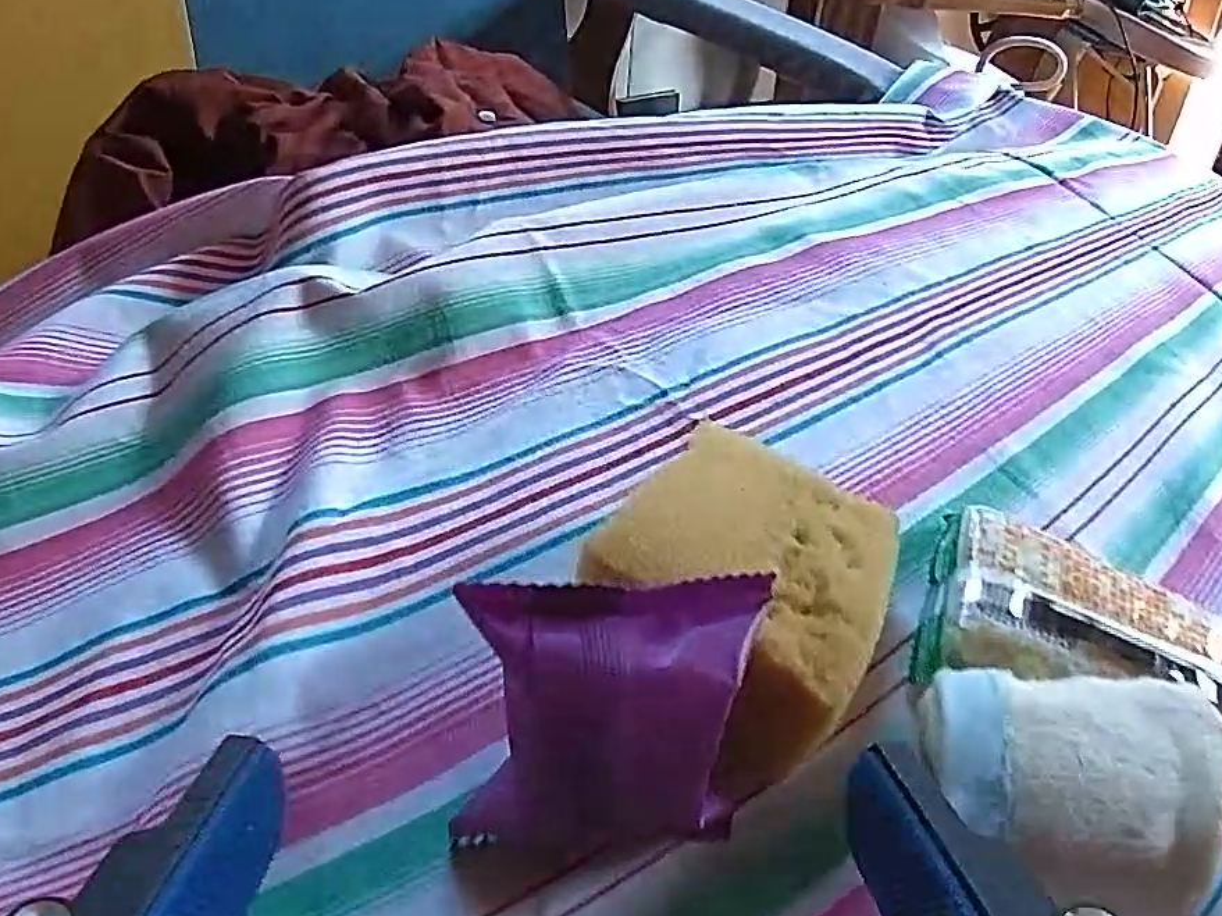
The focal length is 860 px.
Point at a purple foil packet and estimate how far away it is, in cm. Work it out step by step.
Location: (617, 679)
Edges: (607, 845), (613, 586)
Size in the image = √((613 − 607)² + (845 − 586)²) = 259 px
Actual size ≈ 4.6 cm
Depth = focal length × actual size / size in the image = 860 × 4.6 / 259 = 15.3 cm
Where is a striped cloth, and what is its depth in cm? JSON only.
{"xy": [185, 489], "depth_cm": 21.0}
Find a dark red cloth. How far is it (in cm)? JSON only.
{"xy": [192, 132], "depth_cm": 41.5}
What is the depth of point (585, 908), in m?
0.15
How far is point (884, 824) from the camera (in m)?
0.10
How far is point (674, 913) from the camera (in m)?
0.15
